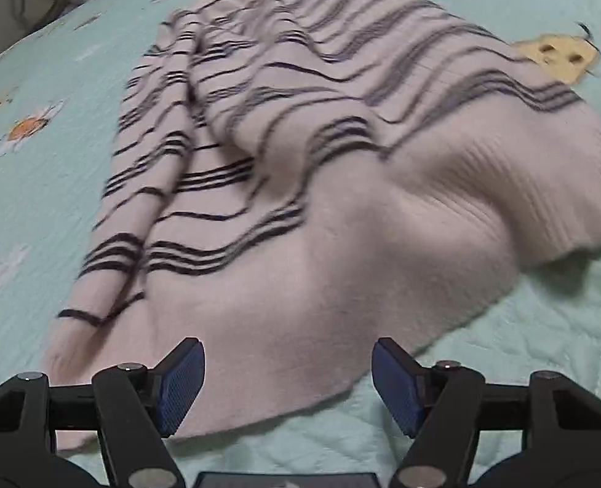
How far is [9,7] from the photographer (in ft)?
6.07

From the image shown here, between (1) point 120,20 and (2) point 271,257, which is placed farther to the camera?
(1) point 120,20

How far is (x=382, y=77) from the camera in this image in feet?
0.97

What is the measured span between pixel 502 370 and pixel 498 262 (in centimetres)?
4.6

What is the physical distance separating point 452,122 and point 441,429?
6.18 inches

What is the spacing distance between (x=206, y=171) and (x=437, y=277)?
187 millimetres

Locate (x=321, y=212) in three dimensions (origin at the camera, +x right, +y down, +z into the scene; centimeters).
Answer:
(0.9, -1.3, 19.0)

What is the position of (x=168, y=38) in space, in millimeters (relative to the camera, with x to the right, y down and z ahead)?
(-172, -270, 537)

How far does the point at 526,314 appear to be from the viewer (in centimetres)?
17.6

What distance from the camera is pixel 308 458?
0.17 m

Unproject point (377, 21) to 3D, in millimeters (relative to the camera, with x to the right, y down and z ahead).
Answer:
(67, -191, 355)

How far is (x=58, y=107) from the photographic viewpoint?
57.2 cm

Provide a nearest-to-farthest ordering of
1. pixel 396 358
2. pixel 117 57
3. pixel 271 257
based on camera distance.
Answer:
1. pixel 396 358
2. pixel 271 257
3. pixel 117 57

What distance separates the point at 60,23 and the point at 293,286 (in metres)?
1.46

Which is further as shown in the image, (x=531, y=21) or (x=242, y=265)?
(x=531, y=21)

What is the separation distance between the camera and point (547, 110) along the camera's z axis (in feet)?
0.70

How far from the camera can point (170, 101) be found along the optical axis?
14.06 inches

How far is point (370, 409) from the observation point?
172 millimetres

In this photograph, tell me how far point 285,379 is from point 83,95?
1.794ft

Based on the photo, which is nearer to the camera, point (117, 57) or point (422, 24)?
point (422, 24)

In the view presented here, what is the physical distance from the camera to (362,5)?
0.39 m

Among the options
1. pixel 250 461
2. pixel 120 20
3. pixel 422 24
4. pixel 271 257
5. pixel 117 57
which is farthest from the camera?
pixel 120 20

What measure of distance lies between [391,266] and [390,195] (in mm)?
29
